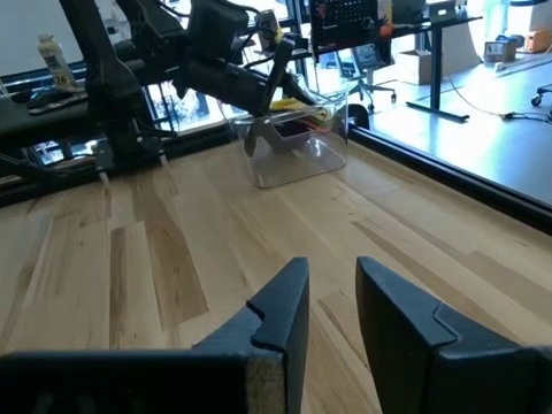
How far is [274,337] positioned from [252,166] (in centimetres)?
48.3

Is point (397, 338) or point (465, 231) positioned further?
point (465, 231)

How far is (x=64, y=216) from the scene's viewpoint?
589mm

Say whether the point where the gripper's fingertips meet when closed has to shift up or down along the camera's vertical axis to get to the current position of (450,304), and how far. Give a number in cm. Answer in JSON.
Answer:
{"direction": "down", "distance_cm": 6.2}

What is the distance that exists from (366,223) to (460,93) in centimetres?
363.5

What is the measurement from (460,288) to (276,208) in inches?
9.86

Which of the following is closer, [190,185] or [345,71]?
[190,185]

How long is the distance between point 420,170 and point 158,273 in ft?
1.187

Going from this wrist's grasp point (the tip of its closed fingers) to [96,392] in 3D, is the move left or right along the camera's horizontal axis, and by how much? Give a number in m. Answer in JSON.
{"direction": "left", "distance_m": 0.035}

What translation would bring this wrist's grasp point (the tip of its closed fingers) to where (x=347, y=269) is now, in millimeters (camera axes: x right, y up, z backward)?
(53, -42, -253)

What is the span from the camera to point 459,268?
1.093 feet

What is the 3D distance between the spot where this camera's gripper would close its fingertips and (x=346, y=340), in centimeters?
20.3

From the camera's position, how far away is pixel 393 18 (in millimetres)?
2567

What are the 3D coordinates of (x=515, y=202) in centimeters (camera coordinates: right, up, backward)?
(25.5, 0.4, -38.0)

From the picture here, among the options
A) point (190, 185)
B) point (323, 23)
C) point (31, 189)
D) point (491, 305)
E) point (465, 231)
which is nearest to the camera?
point (491, 305)

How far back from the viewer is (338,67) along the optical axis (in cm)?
368.2

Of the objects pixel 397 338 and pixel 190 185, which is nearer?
pixel 397 338

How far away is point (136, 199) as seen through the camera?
1.967 ft

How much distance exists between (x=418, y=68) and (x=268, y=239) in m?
3.945

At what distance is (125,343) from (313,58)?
2290mm

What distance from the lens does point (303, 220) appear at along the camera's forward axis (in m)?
0.456

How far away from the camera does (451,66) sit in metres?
3.810

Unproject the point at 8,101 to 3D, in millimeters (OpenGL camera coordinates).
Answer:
(-869, 343, -1269)

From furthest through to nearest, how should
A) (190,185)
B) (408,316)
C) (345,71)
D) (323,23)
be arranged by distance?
(345,71), (323,23), (190,185), (408,316)

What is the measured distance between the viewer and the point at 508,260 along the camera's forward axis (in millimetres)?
329

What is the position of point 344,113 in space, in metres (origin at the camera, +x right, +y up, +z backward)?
(0.100, 0.136, -0.540)

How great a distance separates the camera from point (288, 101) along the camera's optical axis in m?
0.576
